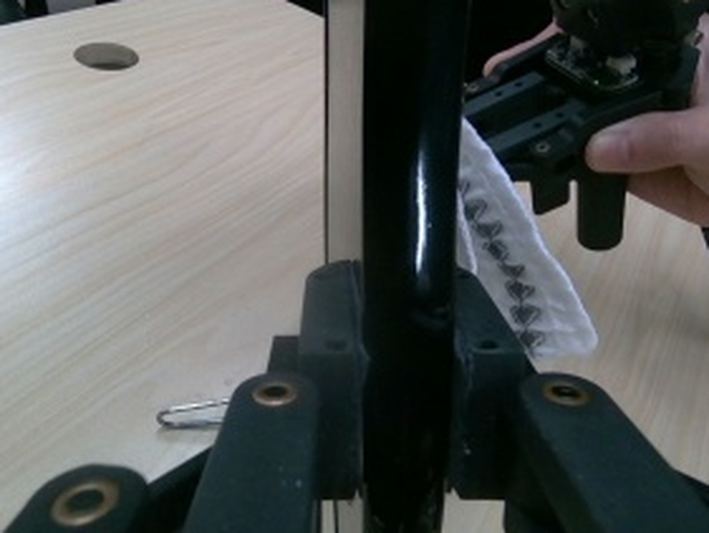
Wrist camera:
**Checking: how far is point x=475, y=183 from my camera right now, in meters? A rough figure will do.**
0.19 m

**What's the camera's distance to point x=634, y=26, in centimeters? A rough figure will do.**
21 cm

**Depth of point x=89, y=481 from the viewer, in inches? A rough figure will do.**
2 in

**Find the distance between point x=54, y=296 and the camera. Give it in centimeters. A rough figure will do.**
26 cm

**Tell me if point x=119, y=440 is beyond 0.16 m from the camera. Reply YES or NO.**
YES

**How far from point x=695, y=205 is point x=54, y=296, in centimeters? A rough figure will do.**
32 cm

